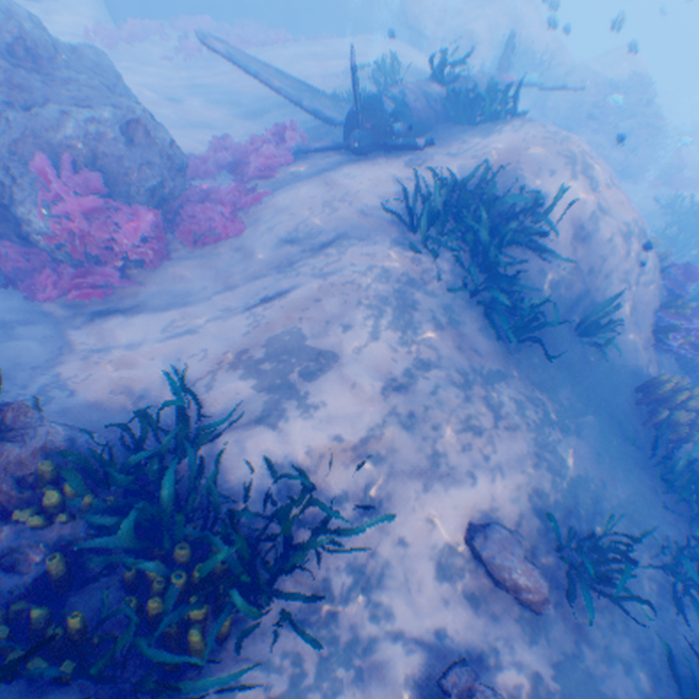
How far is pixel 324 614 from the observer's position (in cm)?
590

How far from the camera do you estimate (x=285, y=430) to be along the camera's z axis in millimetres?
6850

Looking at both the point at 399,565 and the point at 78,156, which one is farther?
the point at 78,156

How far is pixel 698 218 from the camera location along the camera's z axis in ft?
64.4

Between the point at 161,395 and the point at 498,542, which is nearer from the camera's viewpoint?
the point at 498,542

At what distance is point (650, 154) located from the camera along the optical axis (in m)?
26.9

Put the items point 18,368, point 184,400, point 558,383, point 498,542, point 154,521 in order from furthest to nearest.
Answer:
1. point 558,383
2. point 18,368
3. point 184,400
4. point 498,542
5. point 154,521

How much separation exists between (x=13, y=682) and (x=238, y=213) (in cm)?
865

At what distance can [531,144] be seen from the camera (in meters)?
11.2

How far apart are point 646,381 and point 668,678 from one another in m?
4.98

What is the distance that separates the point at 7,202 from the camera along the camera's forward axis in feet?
32.1

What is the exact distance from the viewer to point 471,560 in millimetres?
6689

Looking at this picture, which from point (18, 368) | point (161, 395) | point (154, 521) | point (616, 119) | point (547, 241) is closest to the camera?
point (154, 521)

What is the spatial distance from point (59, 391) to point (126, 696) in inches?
174

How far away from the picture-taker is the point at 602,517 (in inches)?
315

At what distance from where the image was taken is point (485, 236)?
900 cm

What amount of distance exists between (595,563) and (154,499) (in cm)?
565

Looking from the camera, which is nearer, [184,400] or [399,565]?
[399,565]

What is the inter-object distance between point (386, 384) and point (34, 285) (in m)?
6.17

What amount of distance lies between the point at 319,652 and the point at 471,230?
6.66 metres

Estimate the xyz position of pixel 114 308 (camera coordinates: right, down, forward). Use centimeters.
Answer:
(-380, -61, 933)

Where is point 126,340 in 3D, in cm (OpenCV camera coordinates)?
(-335, -9, 865)

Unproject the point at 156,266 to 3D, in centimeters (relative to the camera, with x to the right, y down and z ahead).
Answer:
(-336, -140, 1013)
